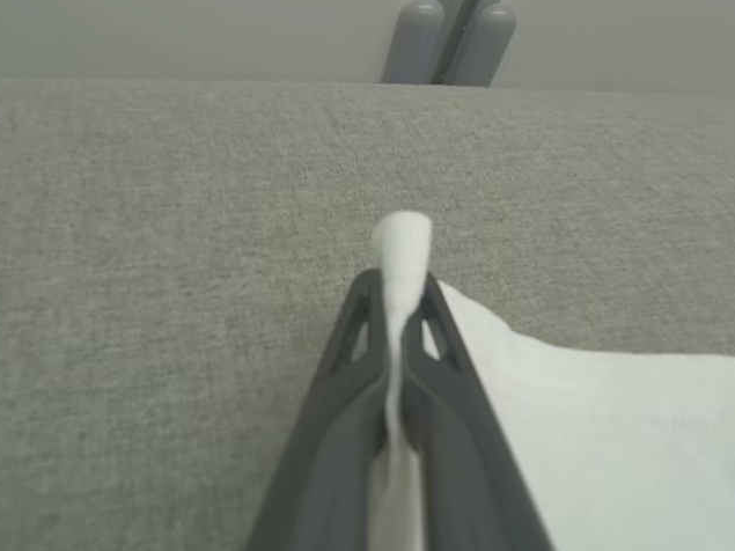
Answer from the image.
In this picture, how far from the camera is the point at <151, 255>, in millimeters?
Approx. 132 mm
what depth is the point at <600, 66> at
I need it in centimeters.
Approx. 54.3 cm
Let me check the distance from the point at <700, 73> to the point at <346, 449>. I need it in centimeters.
Approx. 66.8 cm
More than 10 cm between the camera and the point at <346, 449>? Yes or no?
No
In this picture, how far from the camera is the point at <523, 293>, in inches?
Approx. 5.6 in
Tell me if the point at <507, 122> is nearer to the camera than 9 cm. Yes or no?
No
